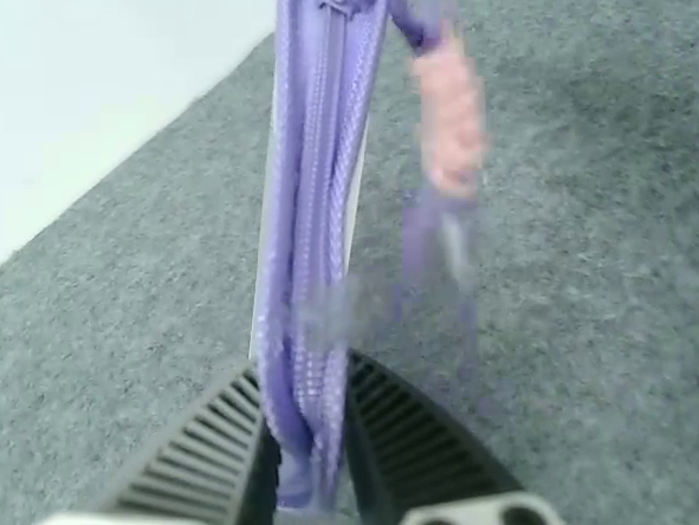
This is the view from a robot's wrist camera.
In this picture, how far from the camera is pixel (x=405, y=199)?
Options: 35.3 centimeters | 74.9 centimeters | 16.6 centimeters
35.3 centimeters
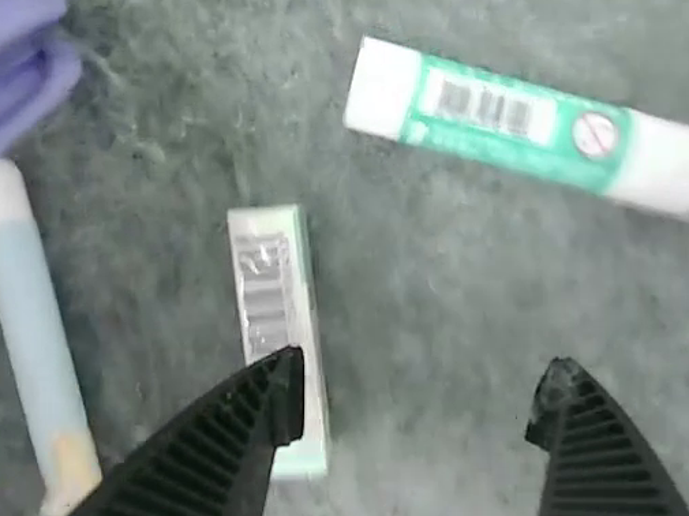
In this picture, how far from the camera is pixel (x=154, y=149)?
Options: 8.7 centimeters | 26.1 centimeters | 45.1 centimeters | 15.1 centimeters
15.1 centimeters
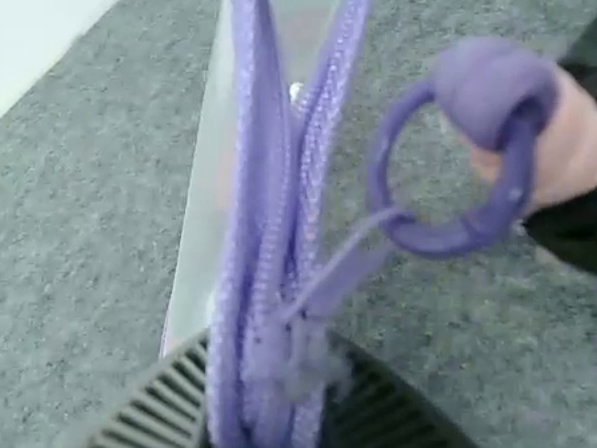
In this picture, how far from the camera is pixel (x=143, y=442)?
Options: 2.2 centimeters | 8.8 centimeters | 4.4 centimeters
8.8 centimeters
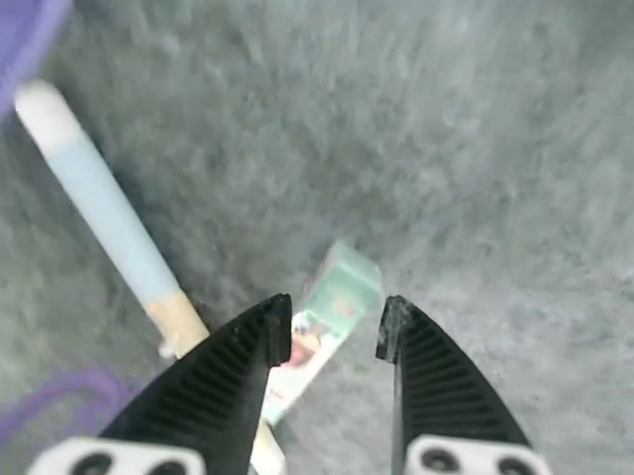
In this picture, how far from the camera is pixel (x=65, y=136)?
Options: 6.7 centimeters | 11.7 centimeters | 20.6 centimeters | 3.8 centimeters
11.7 centimeters
